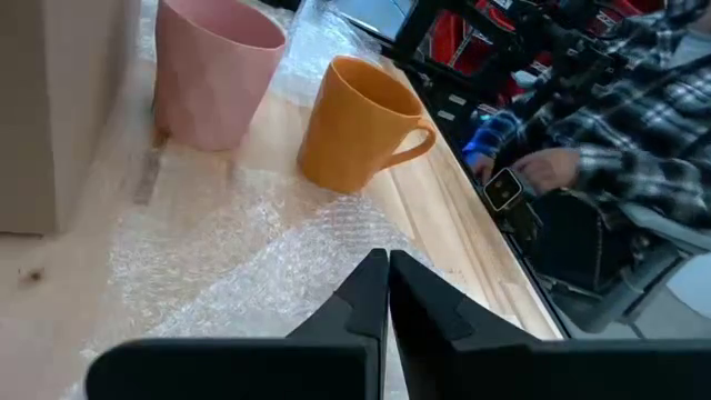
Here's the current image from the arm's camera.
1. Estimate the true distance between the spot at (24, 135) and the spot at (356, 310). Measure in centimeters. Digits only.
16.3
2. Estimate the true distance between the spot at (208, 160) and the spot at (442, 261). Measure in centimeters. Digits only.
21.7
3. Estimate the true distance between the spot at (266, 189) and the spot at (412, 199). Measure in centimeters. Digits only.
16.0
